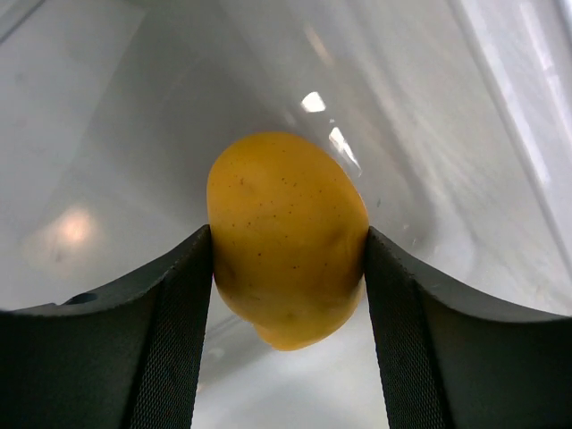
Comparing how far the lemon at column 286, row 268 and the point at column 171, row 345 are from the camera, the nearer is the point at column 171, row 345.
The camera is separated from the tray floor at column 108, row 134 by 16.3 cm.
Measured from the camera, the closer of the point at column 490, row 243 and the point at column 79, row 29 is the point at column 79, row 29.
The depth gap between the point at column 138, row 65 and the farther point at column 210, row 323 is 4.5 cm.
